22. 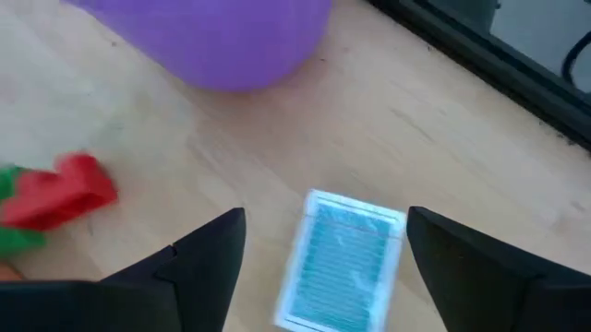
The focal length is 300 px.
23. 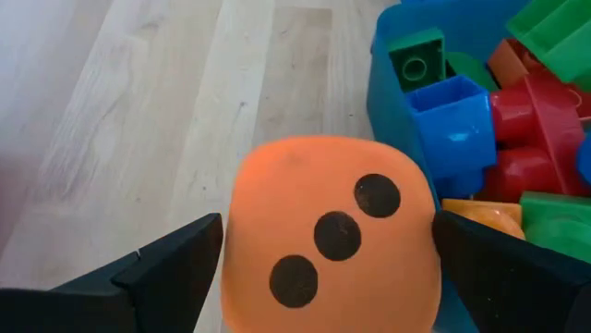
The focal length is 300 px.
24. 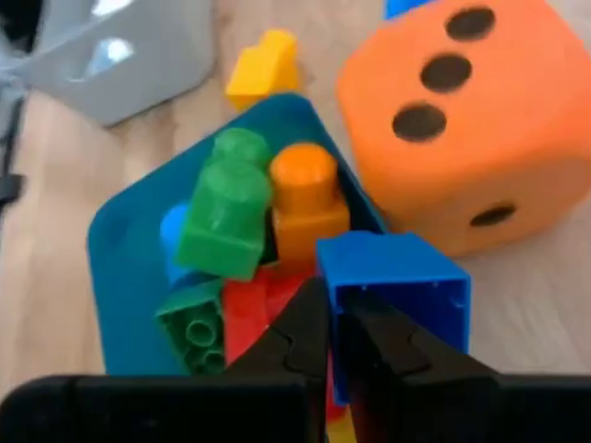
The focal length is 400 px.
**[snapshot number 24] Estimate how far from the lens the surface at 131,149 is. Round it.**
31 cm

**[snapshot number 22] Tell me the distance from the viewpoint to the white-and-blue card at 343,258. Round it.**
19 cm

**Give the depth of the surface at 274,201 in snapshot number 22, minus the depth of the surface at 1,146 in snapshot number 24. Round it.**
-17 cm

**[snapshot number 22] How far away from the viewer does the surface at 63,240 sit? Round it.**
23 cm

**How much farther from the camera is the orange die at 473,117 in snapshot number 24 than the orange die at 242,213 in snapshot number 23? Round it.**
2 cm

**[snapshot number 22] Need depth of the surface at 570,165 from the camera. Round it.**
21 cm

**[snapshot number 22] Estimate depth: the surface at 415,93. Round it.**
23 cm

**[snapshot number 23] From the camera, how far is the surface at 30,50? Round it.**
23 cm

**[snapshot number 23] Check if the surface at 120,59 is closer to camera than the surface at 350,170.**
no

